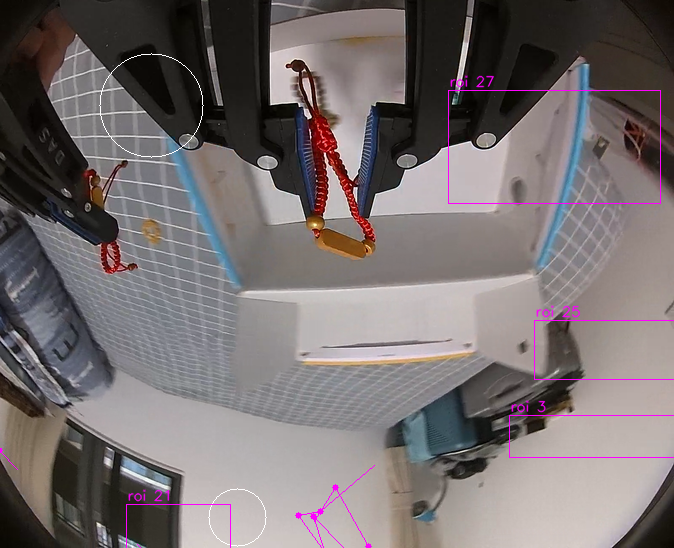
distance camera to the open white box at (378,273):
10.1 inches
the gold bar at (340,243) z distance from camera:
4.7 inches
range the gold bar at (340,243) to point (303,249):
7.1 inches
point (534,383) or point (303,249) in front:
point (303,249)
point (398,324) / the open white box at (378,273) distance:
8.9 inches
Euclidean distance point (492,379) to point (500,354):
22.1 inches
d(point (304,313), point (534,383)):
28.0 inches
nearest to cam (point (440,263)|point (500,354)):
point (440,263)
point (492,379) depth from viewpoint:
28.7 inches
